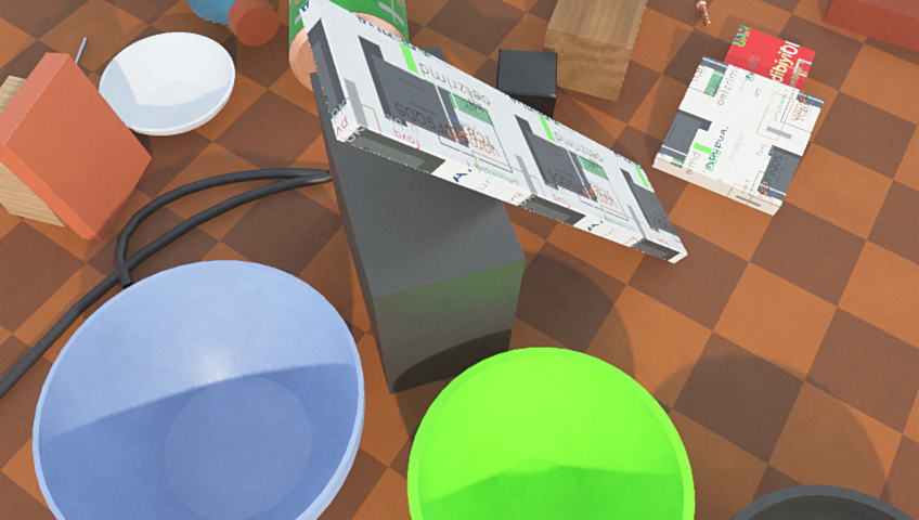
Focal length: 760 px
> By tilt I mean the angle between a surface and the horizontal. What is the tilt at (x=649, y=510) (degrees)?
approximately 56 degrees
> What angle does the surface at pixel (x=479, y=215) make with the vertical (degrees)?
approximately 90 degrees
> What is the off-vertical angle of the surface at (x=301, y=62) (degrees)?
approximately 0 degrees
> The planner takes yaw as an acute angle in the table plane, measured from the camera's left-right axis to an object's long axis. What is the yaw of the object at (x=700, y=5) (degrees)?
approximately 86 degrees
